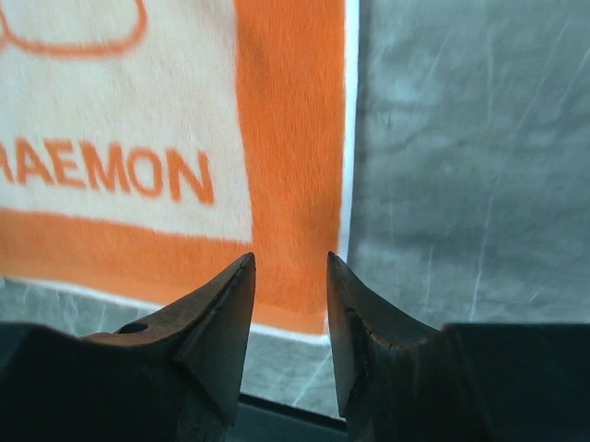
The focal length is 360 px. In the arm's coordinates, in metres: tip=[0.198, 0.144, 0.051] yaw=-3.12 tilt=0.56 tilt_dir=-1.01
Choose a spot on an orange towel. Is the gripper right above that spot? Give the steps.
Orange towel: at (172, 143)
Where the gripper would land: (314, 229)
Error right in the image ≈ -0.073 m
Error up in the image ≈ 0.040 m
Image right, in the arm's axes = (cos(yaw), sin(yaw)) = (cos(-3.12), sin(-3.12)) = (-1.000, -0.022)
Image up, in the arm's axes = (-sin(yaw), cos(yaw)) = (0.022, -1.000)
Move = error right × image right + error up × image up = -0.073 × (-1.000, -0.022) + 0.040 × (0.022, -1.000) = (0.074, -0.038) m
Goal = tip + move = (0.198, 0.144) + (0.074, -0.038) = (0.272, 0.106) m
Distance to move = √(0.074² + (-0.038)²) = 0.083 m
Lined up (within 0.02 m)? 0.083 ≥ 0.02, so no
